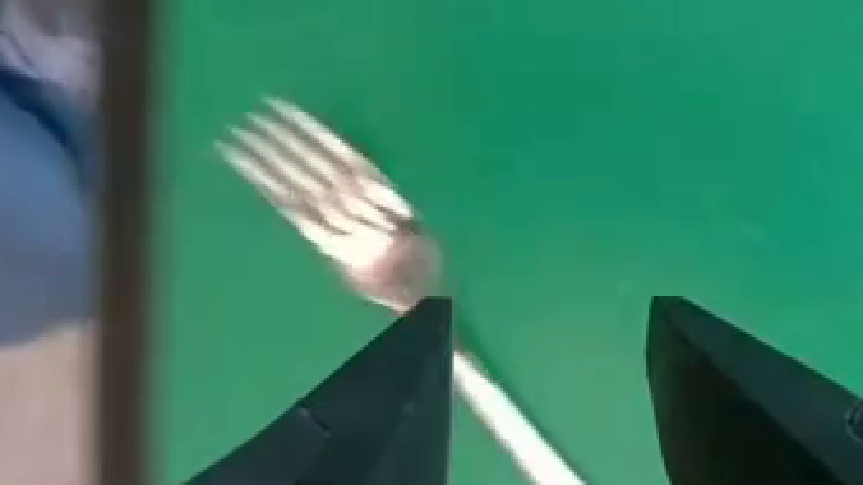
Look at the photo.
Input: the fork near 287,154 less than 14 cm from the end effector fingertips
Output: yes
